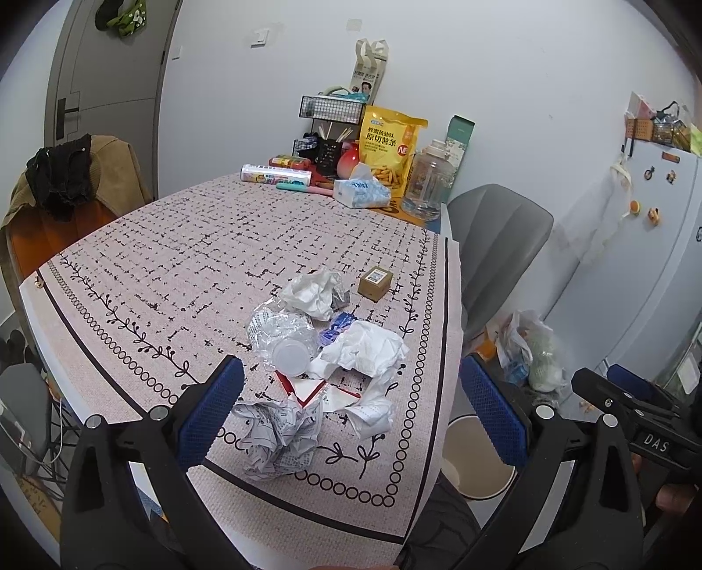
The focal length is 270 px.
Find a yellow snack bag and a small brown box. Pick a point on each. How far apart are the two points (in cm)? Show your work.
Yellow snack bag: at (390, 148), depth: about 76.0 cm
Small brown box: at (375, 283), depth: about 36.4 cm
Offset in the image plane: about 42.2 cm
Depth offset = 76.0 - 36.4 = 39.6 cm
Total distance = sqrt(offset in the image plane^2 + depth offset^2) = sqrt(42.2^2 + 39.6^2) = 57.9 cm
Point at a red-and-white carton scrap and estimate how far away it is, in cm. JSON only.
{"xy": [306, 387], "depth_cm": 24.2}
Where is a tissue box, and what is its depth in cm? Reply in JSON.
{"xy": [361, 193], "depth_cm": 65.2}
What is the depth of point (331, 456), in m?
0.191
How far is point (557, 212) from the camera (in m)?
0.893
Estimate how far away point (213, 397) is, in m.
0.081
